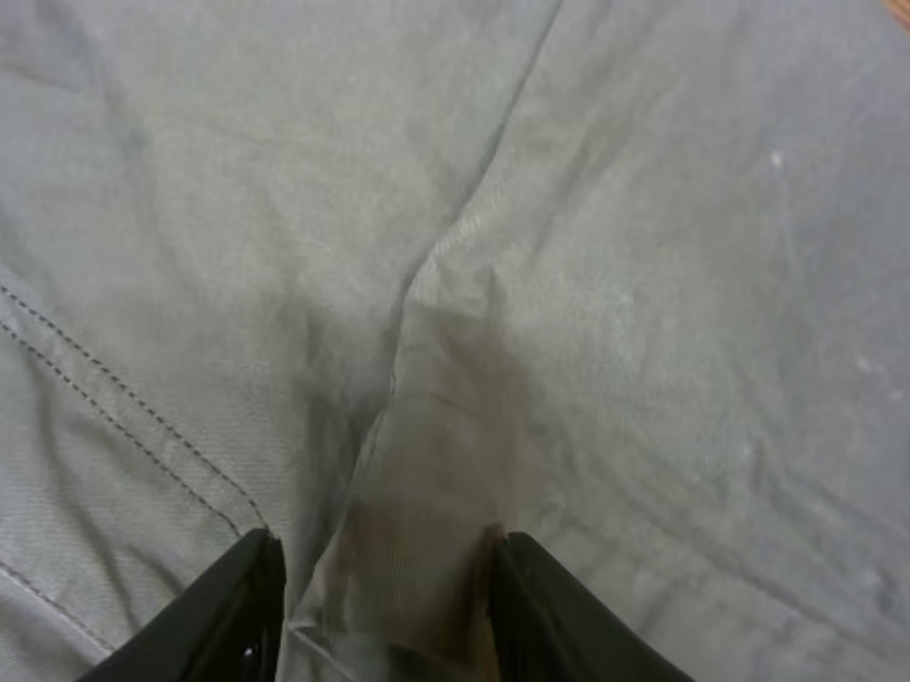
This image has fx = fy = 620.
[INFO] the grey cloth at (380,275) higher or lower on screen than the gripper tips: higher
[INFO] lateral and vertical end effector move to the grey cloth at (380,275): 0.1 in left / 0.9 in up
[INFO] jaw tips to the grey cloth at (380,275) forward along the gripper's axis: 2.9 in
